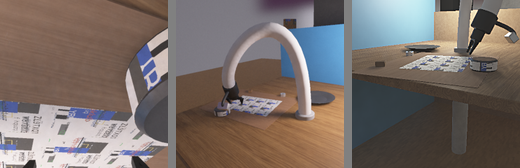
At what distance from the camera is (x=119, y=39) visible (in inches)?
4.27

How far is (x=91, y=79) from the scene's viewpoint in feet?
0.436

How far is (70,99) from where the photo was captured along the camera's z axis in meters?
0.150

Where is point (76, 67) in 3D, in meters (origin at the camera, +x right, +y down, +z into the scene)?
(-0.005, -0.010, 0.124)

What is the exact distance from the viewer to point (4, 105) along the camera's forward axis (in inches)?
5.91

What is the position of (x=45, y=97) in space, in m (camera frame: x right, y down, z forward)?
(-0.028, 0.009, 0.146)

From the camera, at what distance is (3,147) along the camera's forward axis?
0.209 meters

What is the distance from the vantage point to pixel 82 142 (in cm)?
21.0

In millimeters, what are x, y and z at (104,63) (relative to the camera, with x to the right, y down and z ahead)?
(12, -12, 123)

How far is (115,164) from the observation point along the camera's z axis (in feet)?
0.888

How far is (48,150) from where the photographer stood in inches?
8.69

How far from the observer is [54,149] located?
0.221 meters
